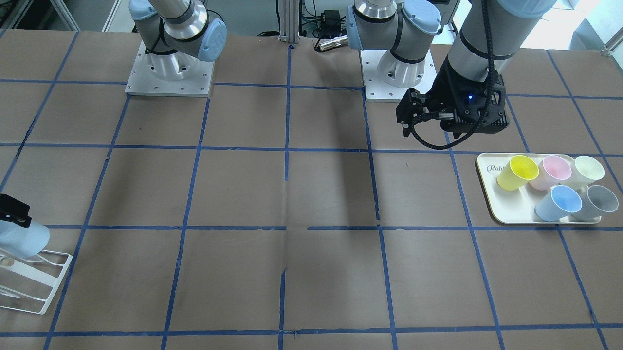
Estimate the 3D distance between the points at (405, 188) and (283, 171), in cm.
33.9
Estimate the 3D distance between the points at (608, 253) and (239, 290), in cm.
92.3
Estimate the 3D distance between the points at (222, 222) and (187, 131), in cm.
31.3
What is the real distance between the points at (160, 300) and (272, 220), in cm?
30.6
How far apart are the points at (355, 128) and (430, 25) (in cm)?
34.2
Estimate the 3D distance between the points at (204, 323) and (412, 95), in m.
0.629
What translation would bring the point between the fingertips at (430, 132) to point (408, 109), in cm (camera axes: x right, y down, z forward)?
-6.3, -2.6, -7.8
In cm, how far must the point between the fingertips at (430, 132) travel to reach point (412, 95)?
12.1
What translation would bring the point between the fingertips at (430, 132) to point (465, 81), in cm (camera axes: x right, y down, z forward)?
-0.6, -4.9, -15.4
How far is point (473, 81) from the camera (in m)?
0.463
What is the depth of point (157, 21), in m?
0.892
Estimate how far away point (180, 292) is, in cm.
76.6
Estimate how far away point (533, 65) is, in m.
1.197
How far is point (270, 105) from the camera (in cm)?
104.4
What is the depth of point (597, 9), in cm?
240.6
